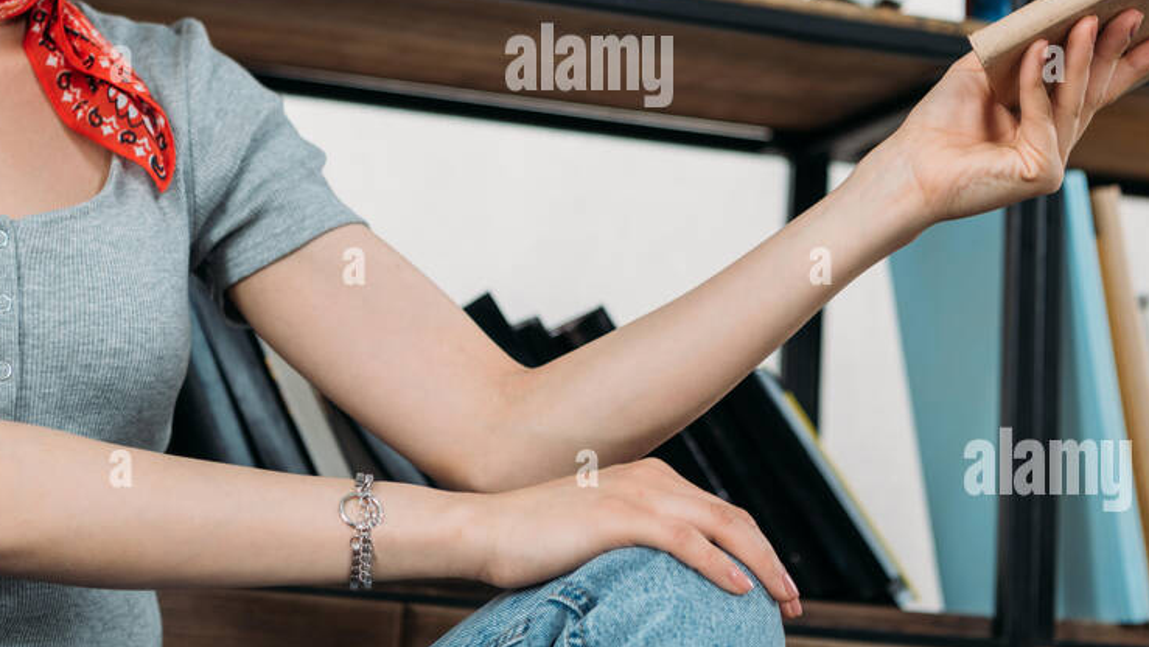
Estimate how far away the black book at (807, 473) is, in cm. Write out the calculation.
Opposite edges: (750, 375), (893, 605)
Real size ≈ 23.3 cm
Size in pixels = √((893 − 750)² + (605 − 375)²) = 271 px
Focal length ≈ 1830 px
Distance = focal length × real size ÷ size in pixels = 1830 × 23.3 ÷ 271 = 157.3 cm
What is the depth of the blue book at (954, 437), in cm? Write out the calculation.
Opposite edges: (952, 222), (952, 612)
Real size ≈ 36.1 cm
Size in pixels = 612 − 222 = 390 px
Distance = focal length × real size ÷ size in pixels = 1830 × 36.1 ÷ 390 = 169.4 cm
